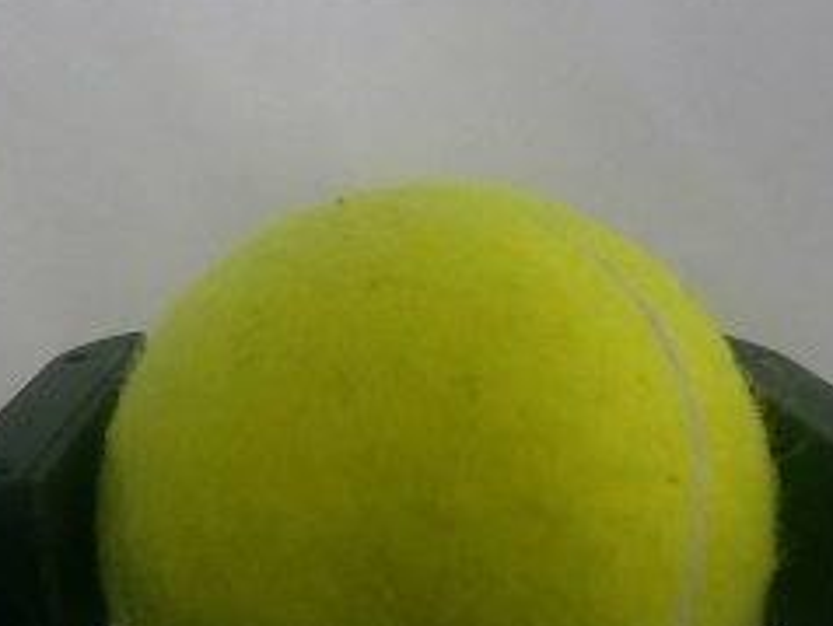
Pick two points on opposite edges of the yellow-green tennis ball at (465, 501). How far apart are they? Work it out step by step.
Real size ≈ 6.5 cm
Opposite edges: (103, 501), (771, 501)
Size in the image = 771 - 103 = 668 px
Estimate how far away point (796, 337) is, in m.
0.12
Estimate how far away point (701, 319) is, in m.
0.08
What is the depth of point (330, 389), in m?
0.07
